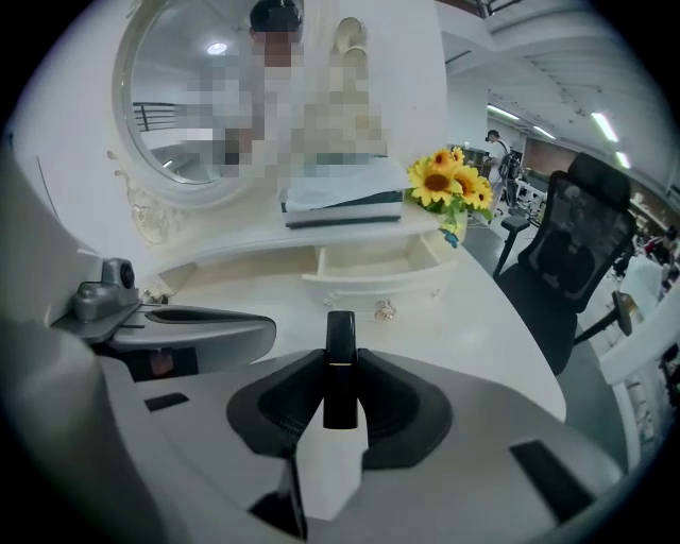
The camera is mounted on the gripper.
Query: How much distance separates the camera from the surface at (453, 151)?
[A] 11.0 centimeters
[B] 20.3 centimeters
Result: [B] 20.3 centimeters
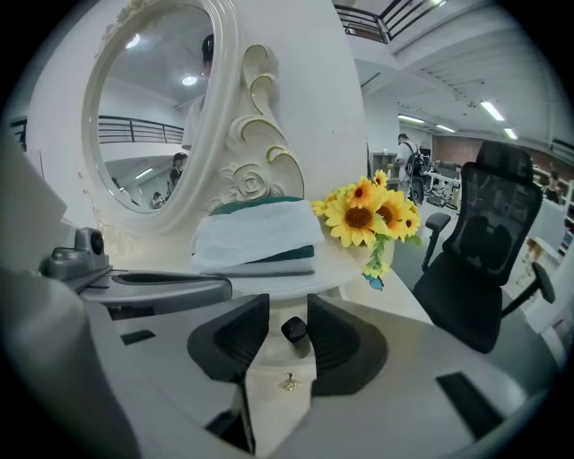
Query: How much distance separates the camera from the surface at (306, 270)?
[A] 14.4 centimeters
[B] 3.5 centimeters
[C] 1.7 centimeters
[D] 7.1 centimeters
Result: [A] 14.4 centimeters
